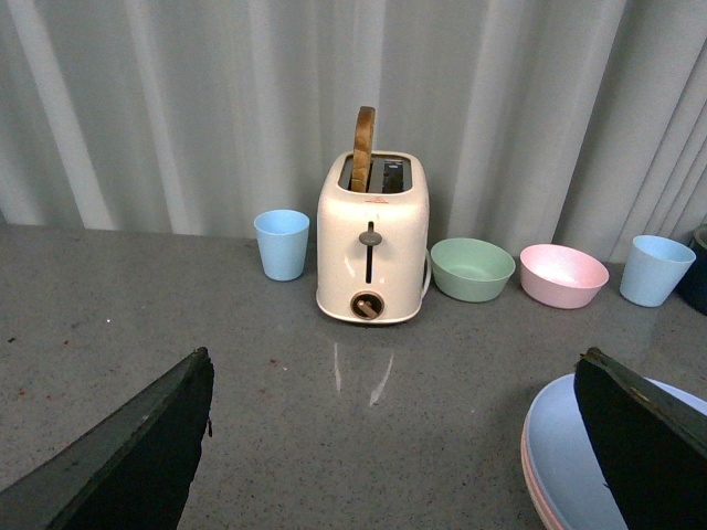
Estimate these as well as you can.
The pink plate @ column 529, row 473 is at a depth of 32.5 centimetres.
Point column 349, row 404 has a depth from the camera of 45.6 centimetres.
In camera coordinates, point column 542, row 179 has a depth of 65.4 centimetres.
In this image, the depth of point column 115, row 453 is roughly 6.6 centimetres.
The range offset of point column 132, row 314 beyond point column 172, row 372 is 49.0 centimetres.
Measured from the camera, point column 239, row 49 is 60.0 centimetres away.
